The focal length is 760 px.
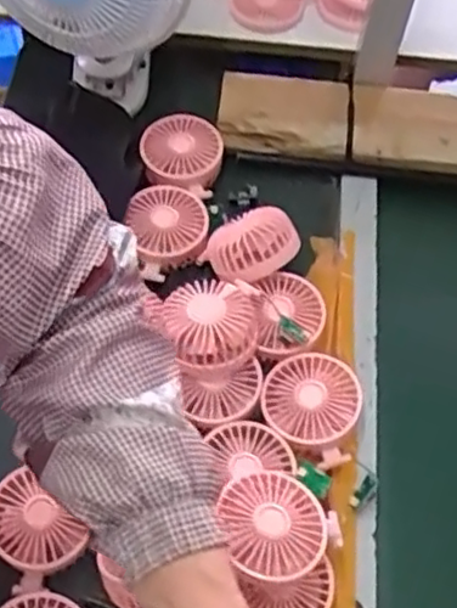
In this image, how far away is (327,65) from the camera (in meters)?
0.944

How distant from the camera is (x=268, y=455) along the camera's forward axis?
0.668m

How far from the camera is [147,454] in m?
0.376

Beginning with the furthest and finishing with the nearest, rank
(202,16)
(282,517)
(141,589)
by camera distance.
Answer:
(202,16)
(282,517)
(141,589)

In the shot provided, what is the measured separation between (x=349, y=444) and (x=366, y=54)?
0.513 m

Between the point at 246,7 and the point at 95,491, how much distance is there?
768 millimetres

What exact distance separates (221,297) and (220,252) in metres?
0.084

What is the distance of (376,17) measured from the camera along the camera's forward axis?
92.9cm

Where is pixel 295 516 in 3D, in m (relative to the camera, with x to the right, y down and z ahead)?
(0.053, 0.167, 0.591)

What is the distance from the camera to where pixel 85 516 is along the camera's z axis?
0.367m

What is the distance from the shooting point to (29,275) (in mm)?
352

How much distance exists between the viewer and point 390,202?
884 mm

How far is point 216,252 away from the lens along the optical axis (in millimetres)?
764

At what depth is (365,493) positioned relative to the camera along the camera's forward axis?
2.183ft

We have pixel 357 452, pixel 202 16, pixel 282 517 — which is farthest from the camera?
pixel 202 16

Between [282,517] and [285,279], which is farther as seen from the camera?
[285,279]

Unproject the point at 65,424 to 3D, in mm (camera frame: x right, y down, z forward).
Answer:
(-85, 63, 387)

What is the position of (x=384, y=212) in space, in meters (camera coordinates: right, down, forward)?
(0.180, -0.105, 0.890)

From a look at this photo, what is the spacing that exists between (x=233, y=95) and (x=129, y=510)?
609mm

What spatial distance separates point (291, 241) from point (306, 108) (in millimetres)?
209

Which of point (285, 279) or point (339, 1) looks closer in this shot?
point (285, 279)

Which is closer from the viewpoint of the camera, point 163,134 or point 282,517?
point 282,517

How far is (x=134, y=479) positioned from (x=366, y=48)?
73.6 cm
